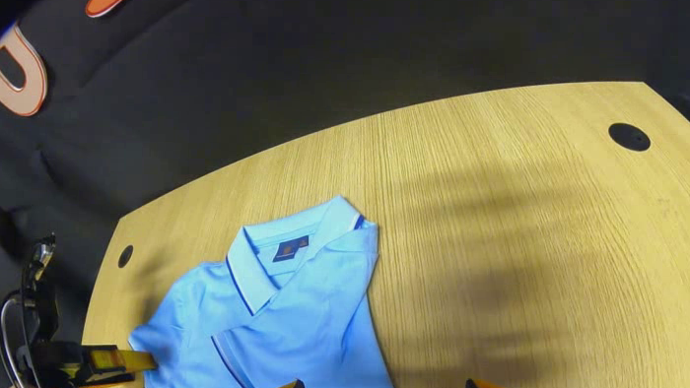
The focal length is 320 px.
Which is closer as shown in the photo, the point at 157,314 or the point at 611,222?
the point at 611,222

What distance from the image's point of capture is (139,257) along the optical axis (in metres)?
0.48

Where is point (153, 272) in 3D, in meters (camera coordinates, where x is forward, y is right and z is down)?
(0.429, -0.315, 0.124)

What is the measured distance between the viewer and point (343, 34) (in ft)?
1.08

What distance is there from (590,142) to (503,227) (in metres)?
0.17

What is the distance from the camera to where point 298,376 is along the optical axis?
0.716 feet

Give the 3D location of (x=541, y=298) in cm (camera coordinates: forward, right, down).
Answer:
(19.1, 14.8, 8.4)

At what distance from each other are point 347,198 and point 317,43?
217 mm

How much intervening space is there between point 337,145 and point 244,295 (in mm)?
253

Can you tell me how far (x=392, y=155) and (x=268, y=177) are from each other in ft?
0.61

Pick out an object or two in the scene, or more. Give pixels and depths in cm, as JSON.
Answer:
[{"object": "shirt", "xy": [310, 354], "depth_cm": 23.0}]

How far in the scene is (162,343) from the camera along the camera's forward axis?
12.43 inches

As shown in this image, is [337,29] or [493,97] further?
[493,97]

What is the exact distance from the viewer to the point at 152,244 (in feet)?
1.59

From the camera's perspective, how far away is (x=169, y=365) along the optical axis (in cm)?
28.7

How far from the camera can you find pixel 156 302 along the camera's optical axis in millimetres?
377

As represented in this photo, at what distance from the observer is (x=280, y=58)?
358mm

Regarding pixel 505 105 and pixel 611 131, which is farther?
pixel 505 105
